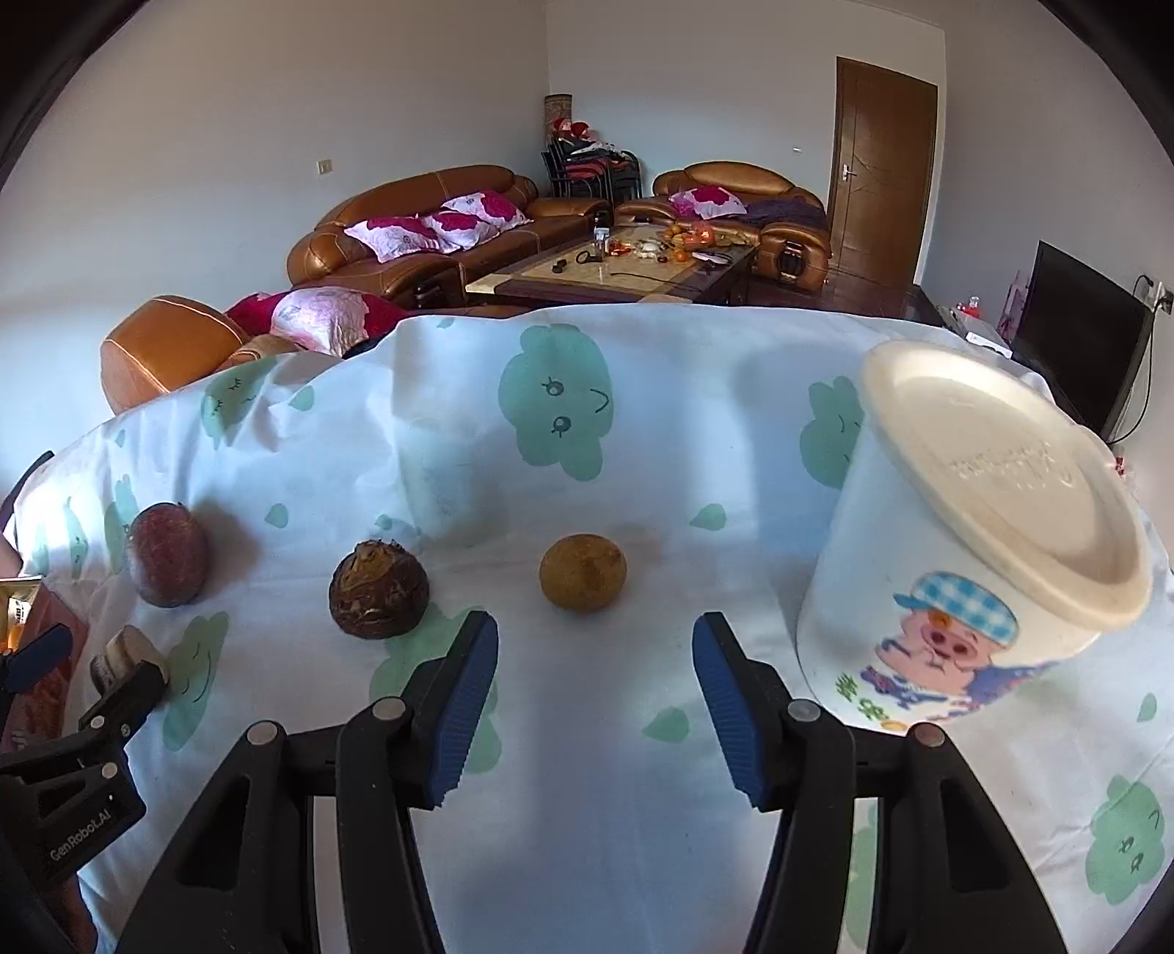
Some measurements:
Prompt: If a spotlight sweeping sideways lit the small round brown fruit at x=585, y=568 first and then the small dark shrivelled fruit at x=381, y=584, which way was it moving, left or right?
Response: left

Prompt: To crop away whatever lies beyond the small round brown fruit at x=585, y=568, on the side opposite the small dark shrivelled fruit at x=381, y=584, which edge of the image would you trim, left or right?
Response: right

